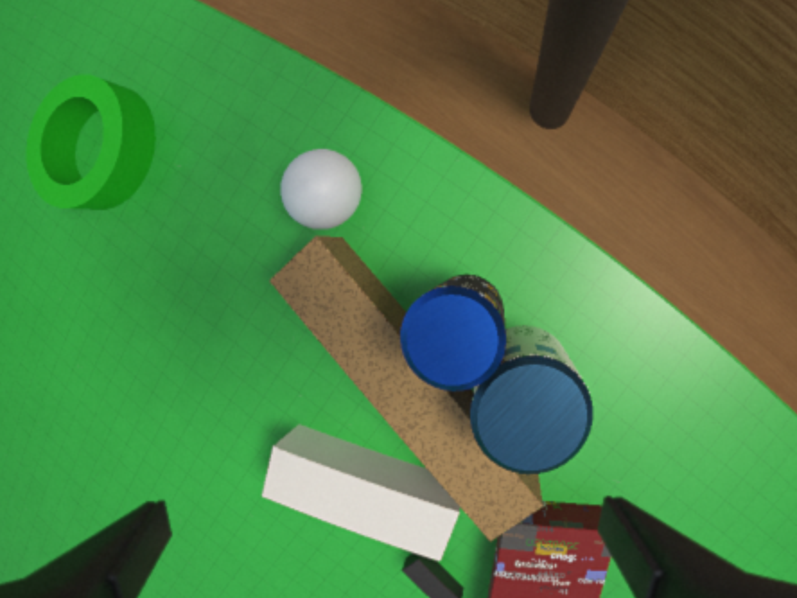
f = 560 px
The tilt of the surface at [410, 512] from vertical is 90 deg.
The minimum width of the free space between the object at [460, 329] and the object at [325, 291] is 0.009 metres.
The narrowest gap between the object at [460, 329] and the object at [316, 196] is 0.078 metres.
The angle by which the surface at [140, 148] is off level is 90 deg.
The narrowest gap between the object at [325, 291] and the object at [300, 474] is 0.006 metres.
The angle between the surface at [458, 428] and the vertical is 90 deg.
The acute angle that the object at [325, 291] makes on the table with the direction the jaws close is 49 deg.
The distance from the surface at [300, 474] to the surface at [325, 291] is 0.133 metres.
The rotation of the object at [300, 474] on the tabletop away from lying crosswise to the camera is 16 deg.
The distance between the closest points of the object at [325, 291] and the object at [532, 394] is 0.006 metres.
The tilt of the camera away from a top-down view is 11 deg.
